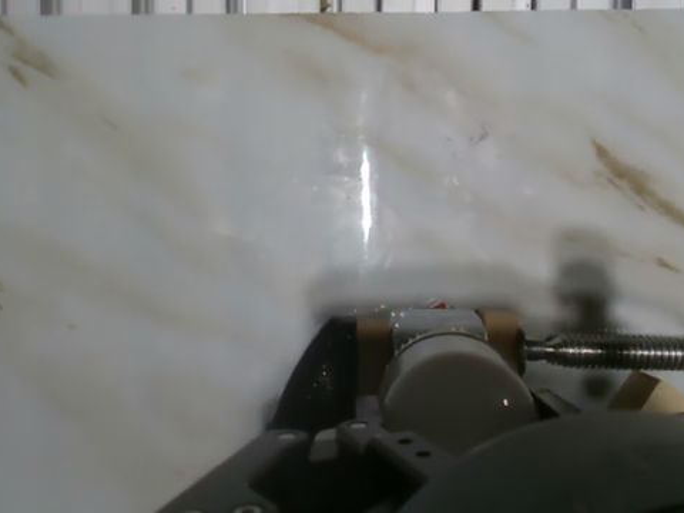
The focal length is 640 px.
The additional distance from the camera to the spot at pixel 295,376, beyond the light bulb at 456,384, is 9.2cm.
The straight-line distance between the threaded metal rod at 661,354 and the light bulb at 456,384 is 14.2cm.
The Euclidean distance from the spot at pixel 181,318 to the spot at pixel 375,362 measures 9.7cm.
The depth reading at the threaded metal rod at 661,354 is 28.9cm.
